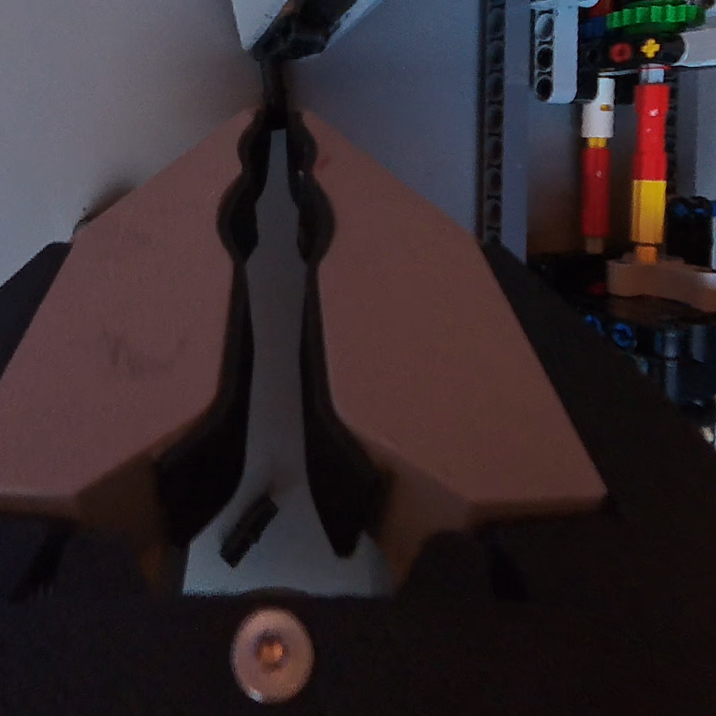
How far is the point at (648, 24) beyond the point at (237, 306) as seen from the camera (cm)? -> 7.2 cm
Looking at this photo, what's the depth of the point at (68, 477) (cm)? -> 6.8 cm
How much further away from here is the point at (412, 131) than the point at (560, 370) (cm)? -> 8.2 cm
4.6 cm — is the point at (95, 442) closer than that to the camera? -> No
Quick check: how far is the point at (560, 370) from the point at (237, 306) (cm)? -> 3.9 cm
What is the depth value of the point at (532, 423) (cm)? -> 7.8 cm
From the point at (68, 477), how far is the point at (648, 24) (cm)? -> 16.4 cm
